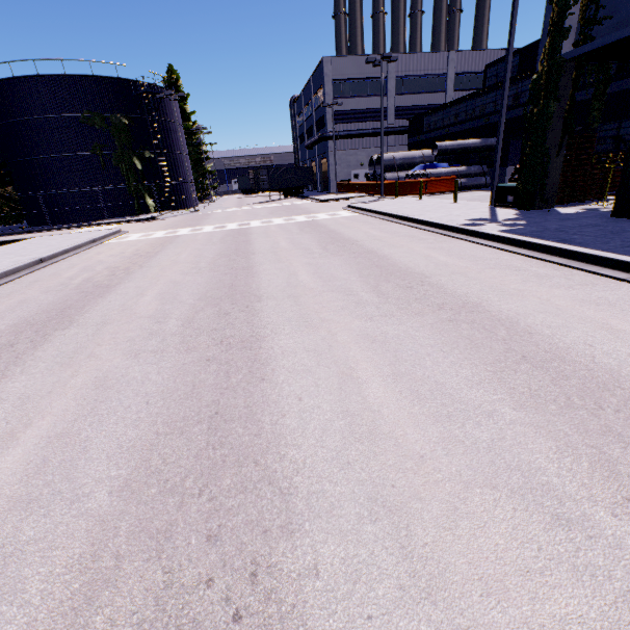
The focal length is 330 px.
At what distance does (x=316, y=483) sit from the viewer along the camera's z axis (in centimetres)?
268

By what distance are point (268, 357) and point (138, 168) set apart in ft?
121

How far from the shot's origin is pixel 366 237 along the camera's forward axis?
1268cm

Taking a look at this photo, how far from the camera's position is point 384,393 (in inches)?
146

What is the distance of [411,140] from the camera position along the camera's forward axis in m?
41.2

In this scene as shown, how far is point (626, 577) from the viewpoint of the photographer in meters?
1.94

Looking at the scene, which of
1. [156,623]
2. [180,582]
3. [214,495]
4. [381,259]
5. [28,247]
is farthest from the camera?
[28,247]

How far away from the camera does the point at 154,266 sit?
11005mm

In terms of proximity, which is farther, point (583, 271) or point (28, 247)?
point (28, 247)

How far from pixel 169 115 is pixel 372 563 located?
4408cm

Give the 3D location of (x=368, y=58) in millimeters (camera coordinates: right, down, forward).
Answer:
(3975, -19108, 24919)

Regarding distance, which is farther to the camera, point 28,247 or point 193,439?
point 28,247

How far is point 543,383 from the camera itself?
12.0 ft

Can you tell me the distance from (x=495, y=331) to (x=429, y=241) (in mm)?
6793

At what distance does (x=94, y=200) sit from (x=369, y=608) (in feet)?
130

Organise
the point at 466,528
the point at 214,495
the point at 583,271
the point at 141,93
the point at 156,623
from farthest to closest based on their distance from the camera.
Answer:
1. the point at 141,93
2. the point at 583,271
3. the point at 214,495
4. the point at 466,528
5. the point at 156,623

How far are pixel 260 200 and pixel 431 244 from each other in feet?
132

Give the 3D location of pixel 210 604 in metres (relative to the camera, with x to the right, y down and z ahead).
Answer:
(-0.62, 1.72, 1.96)

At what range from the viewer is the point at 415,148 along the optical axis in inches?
1594

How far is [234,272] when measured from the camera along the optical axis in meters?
9.32

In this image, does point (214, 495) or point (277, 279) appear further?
point (277, 279)

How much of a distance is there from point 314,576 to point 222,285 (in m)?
7.01

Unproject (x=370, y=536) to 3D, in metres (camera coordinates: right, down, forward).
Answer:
(0.38, 1.50, 2.26)
